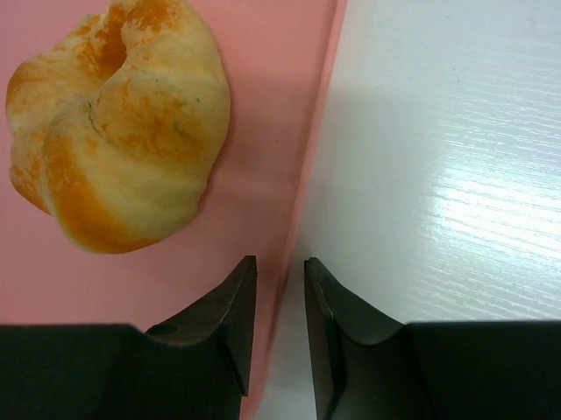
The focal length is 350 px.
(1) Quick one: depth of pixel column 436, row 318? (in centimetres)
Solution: 13.6 centimetres
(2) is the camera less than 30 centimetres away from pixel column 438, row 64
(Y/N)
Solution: Y
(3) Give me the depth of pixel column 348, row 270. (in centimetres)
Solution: 14.5 centimetres
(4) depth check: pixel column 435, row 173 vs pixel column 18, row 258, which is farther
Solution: pixel column 18, row 258
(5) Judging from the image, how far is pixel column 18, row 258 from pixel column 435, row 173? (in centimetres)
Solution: 22.1 centimetres
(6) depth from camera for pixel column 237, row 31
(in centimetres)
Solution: 14.7 centimetres
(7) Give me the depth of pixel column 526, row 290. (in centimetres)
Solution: 12.7 centimetres
